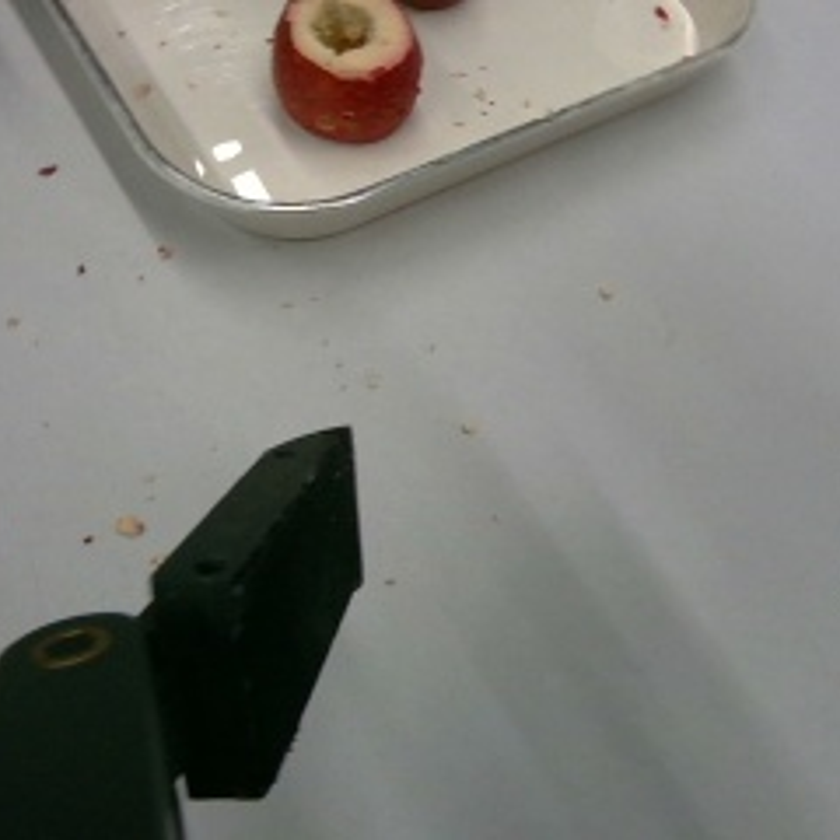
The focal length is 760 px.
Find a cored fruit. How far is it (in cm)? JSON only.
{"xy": [344, 47], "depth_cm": 15.2}
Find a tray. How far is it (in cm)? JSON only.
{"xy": [540, 64], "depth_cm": 18.3}
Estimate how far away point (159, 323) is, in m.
0.143
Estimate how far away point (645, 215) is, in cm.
17.6
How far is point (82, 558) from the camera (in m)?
0.125
